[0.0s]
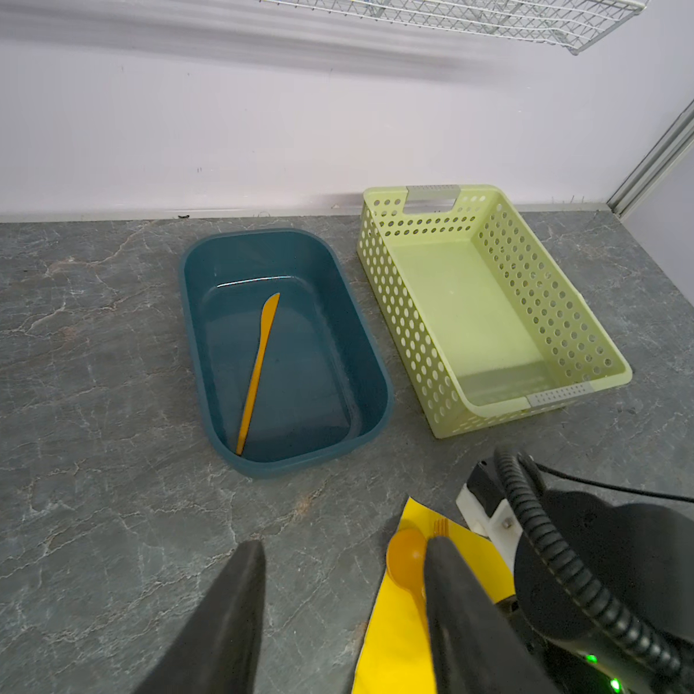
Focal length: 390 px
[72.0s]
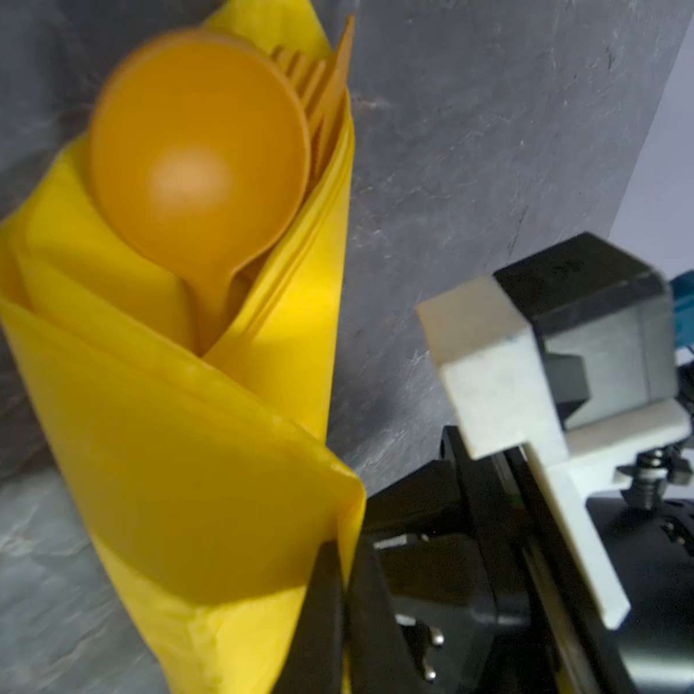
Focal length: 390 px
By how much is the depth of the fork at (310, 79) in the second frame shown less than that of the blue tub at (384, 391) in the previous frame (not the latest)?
275 millimeters.
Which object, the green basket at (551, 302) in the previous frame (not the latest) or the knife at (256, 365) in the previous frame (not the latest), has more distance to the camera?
The green basket.
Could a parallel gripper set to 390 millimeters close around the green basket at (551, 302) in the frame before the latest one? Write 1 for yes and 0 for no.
1
